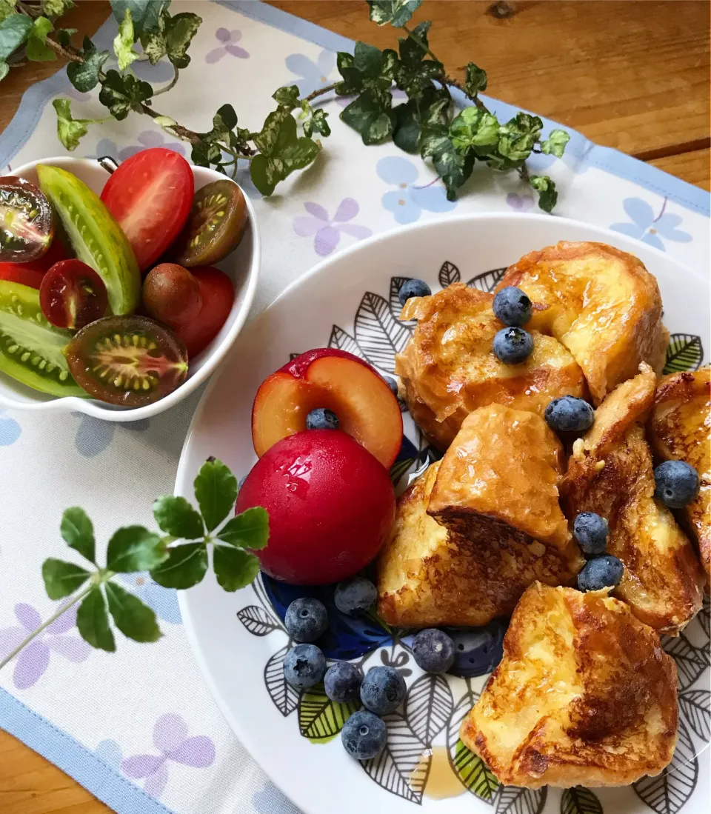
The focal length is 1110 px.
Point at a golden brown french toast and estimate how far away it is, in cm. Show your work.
Location: (635, 510)
Opposite edges: (605, 398), (674, 635)
Size in the image = sqrt((674 - 605)**2 + (635 - 398)**2) = 247 px
True size ~ 7.6 cm
Depth = focal length * true size / size in the image = 1110 * 7.6 / 247 = 34.2 cm
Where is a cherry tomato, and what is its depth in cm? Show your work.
Location: (149, 199)
Opposite edges: (141, 269), (158, 147)
Size in the image = sqrt((158 - 141)**2 + (269 - 147)**2) = 123 px
True size ~ 4.2 cm
Depth = focal length * true size / size in the image = 1110 * 4.2 / 123 = 37.9 cm
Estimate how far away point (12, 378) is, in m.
0.36
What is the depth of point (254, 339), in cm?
37.7
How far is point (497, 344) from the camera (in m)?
0.36
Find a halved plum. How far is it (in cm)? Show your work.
Location: (330, 393)
Opposite edges: (257, 393), (398, 411)
Size in the image = sqrt((398 - 257)**2 + (411 - 393)**2) = 142 px
True size ~ 4.7 cm
Depth = focal length * true size / size in the image = 1110 * 4.7 / 142 = 36.7 cm
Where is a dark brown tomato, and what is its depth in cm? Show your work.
Location: (127, 360)
Opposite edges: (66, 355), (187, 367)
Size in the image = sqrt((187 - 66)**2 + (367 - 355)**2) = 122 px
True size ~ 3.9 cm
Depth = focal length * true size / size in the image = 1110 * 3.9 / 122 = 35.5 cm
